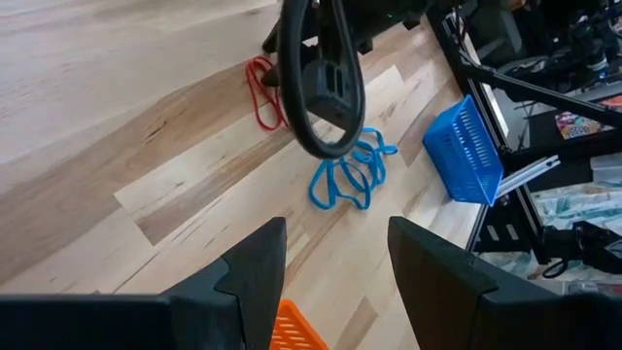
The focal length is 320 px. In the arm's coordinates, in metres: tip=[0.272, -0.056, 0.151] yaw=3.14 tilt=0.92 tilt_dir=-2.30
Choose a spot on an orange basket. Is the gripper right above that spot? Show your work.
Orange basket: pixel (294, 334)
Spot straight below the gripper: (178, 252)
Gap right in the image ~ 0.085 m
Gap up in the image ~ -0.061 m
Image right, in the arm's axes = (cos(yaw), sin(yaw)) = (cos(3.14), sin(3.14)) = (-1.000, 0.002)
Image up, in the arm's axes = (-sin(yaw), cos(yaw)) = (-0.002, -1.000)
Move = gap right * image right + gap up * image up = 0.085 * (-1.000, 0.002) + (-0.061) * (-0.002, -1.000) = (-0.085, 0.061) m
Goal = tip + move = (0.272, -0.056) + (-0.085, 0.061) = (0.187, 0.005) m
Distance to move = sqrt((-0.085)**2 + 0.061**2) = 0.105 m
Lined up (within 0.02 m)? 0.105 >= 0.02, so no
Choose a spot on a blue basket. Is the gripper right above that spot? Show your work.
Blue basket: pixel (459, 149)
Spot straight below the gripper: (178, 252)
Gap right in the image ~ 0.368 m
Gap up in the image ~ 0.158 m
Image right, in the arm's axes = (cos(yaw), sin(yaw)) = (cos(3.14), sin(3.14)) = (-1.000, 0.002)
Image up, in the arm's axes = (-sin(yaw), cos(yaw)) = (-0.002, -1.000)
Move = gap right * image right + gap up * image up = 0.368 * (-1.000, 0.002) + 0.158 * (-0.002, -1.000) = (-0.368, -0.157) m
Goal = tip + move = (0.272, -0.056) + (-0.368, -0.157) = (-0.096, -0.213) m
Distance to move = sqrt((-0.368)**2 + (-0.157)**2) = 0.400 m
Lined up (within 0.02 m)? 0.400 >= 0.02, so no
